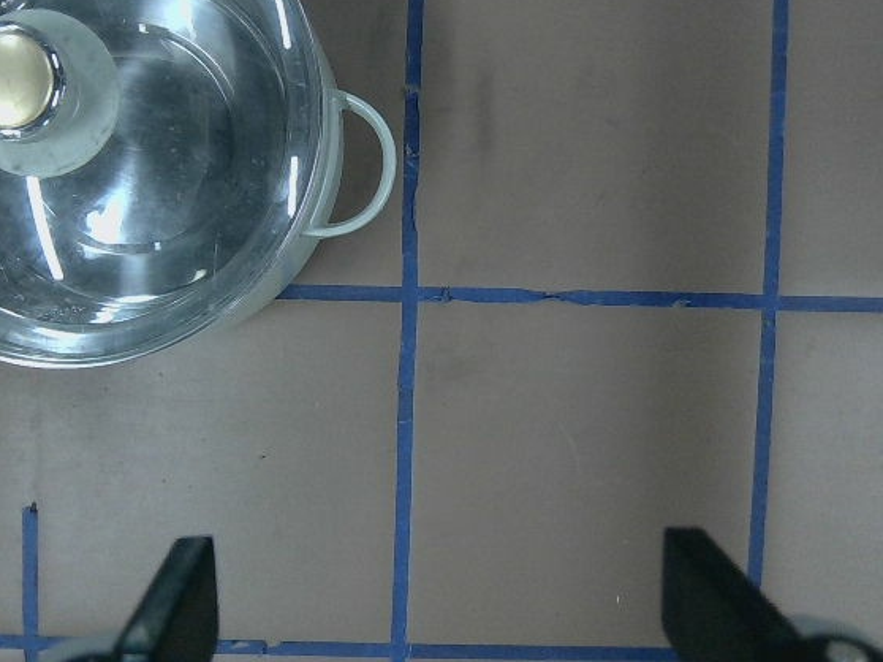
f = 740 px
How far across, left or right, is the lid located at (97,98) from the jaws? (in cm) Left: 12.9cm
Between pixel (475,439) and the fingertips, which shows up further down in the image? The fingertips
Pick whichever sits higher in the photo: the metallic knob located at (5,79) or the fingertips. The metallic knob located at (5,79)
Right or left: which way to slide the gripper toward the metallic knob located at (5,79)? Left
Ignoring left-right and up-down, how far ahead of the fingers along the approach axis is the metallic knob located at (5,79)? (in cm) 13.2cm
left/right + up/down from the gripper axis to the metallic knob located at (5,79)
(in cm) Left: 15.4cm, up: 12.0cm
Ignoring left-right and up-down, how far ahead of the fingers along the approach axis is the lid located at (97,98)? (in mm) 157mm
